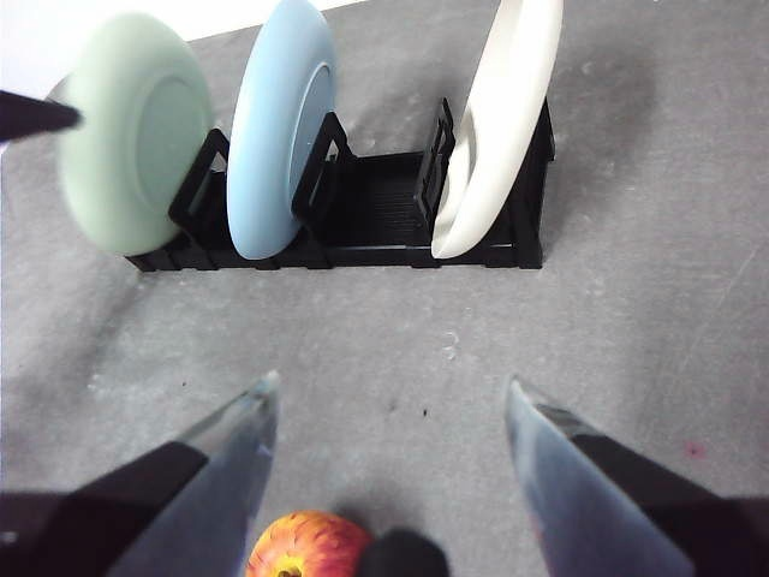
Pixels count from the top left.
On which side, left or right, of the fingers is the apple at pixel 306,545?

left

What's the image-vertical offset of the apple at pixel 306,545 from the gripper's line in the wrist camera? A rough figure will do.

down 0.16 m

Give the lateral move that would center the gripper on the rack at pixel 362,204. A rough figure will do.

left 0.03 m

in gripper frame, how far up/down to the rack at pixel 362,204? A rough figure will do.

down 0.04 m

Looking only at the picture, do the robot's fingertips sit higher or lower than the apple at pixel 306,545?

higher

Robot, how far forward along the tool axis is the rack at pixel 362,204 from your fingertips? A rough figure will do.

about 0.37 m

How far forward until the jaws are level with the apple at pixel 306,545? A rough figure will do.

about 0.10 m

